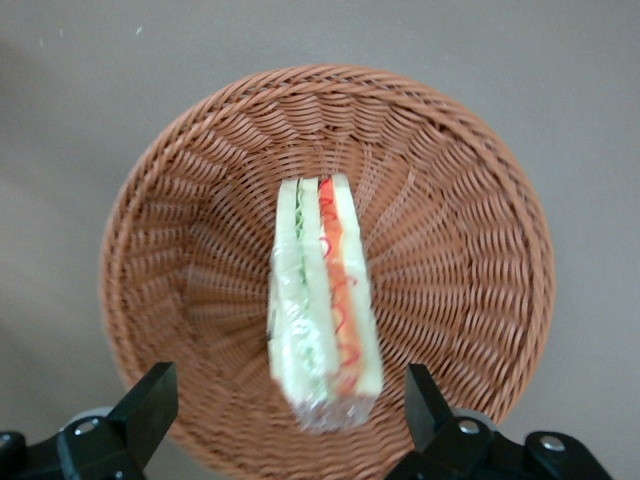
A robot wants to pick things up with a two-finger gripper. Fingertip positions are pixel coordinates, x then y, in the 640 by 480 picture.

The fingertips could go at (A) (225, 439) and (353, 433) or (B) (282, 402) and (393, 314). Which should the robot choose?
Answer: B

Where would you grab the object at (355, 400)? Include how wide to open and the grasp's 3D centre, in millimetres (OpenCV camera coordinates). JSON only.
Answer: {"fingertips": [[257, 352], [391, 345]], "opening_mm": 71, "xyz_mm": [1, 55, 204]}

